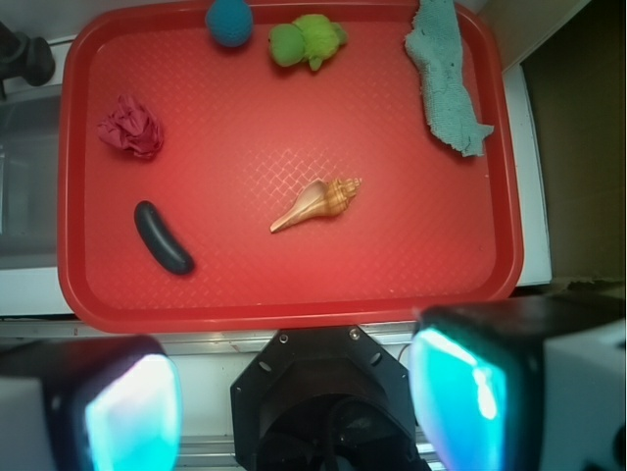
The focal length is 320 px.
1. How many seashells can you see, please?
There is one seashell.
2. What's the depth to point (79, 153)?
Roughly 0.28 m.
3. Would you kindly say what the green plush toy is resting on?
The green plush toy is resting on a red tray.
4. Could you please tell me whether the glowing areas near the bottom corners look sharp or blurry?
The glowing areas near the bottom corners look blurry.
